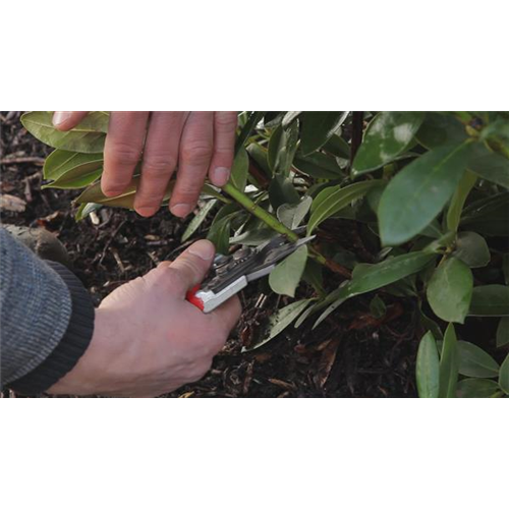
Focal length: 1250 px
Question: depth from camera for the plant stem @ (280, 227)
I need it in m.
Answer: 0.810 metres

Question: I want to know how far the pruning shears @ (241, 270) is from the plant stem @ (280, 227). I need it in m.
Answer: 0.037 metres

